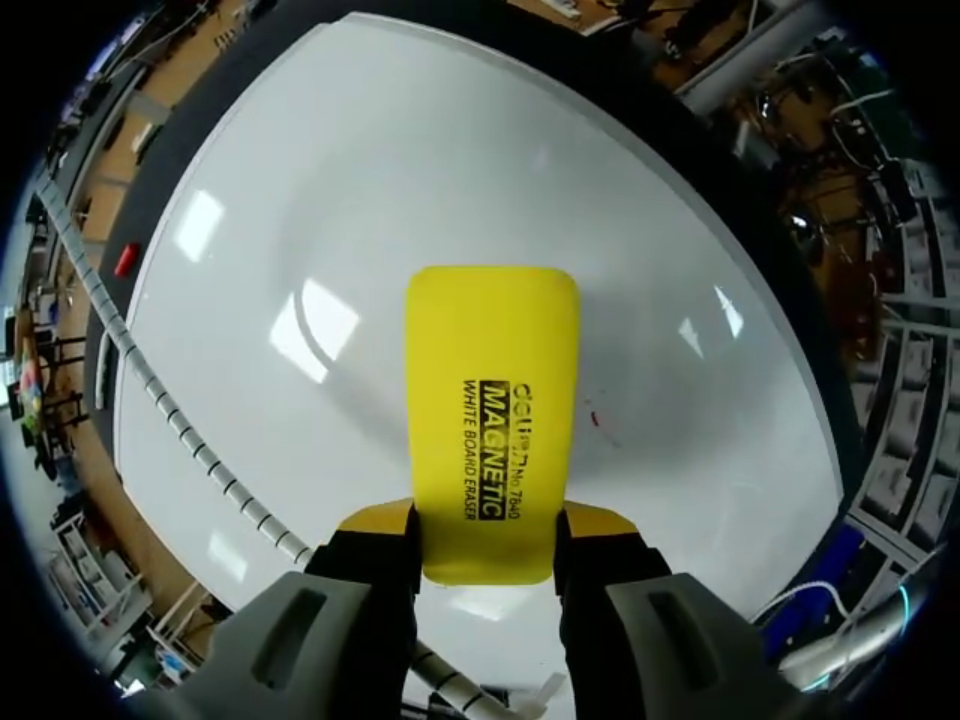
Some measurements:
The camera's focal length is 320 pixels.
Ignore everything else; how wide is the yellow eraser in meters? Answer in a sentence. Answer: From the image, the width of the yellow eraser is estimated at 0.044 m.
